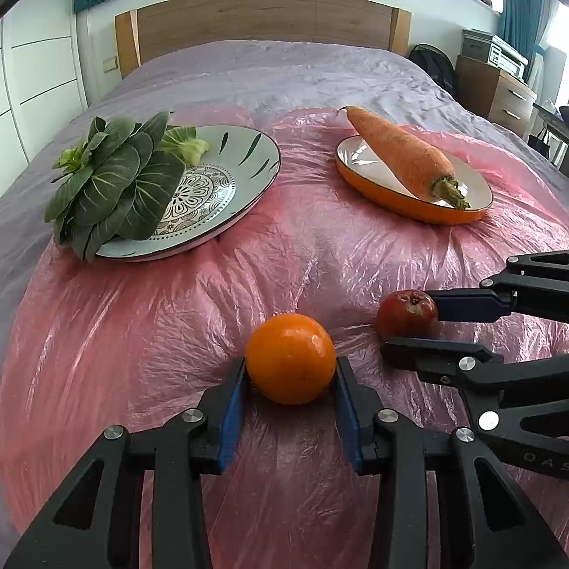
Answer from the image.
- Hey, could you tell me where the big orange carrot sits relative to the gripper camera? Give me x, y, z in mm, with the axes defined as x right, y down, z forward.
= 113, -100, 182
